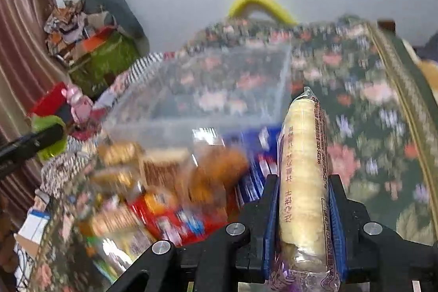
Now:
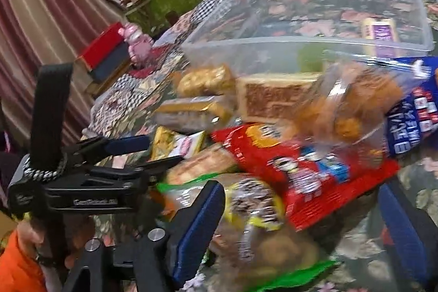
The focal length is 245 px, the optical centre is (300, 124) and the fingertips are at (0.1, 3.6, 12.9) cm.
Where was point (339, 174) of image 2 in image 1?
[196, 228]
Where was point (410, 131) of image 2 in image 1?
[260, 189]
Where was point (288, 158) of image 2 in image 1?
[166, 217]
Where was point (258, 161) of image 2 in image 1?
[149, 220]
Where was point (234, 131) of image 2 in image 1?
[138, 198]
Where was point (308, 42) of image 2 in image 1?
[197, 121]
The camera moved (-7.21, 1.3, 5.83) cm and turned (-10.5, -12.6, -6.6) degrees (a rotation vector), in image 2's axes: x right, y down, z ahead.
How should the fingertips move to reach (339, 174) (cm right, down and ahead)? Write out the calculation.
Match in image 1: (196, 228)
Lens distortion: too large to triangulate
Depth by eye: about 13.9 cm
Right of the camera = (x - centre x) * depth / focal length = (339 - 300) * 13.9 / 245 = 2.2 cm
Down from the camera = (y - centre y) * depth / focal length = (174 - 124) * 13.9 / 245 = 2.8 cm
Offset = (right, down, depth) - fingertips = (2.2, 2.8, 13.9) - (0.1, 3.6, 12.9) = (2.1, -0.8, 1.0) cm
Between the fingers? maybe
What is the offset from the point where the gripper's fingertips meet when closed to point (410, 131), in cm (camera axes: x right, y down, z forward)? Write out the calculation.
Match in image 1: (260, 189)
Lens distortion: too large to triangulate
Depth by eye: about 16.4 cm
Right of the camera: about 8.0 cm
Down from the camera: about 0.5 cm
Offset = (right, down, depth) - fingertips = (8.0, 0.5, 16.4) - (0.1, 3.6, 12.9) = (7.9, -3.1, 3.5) cm
Between the fingers? no
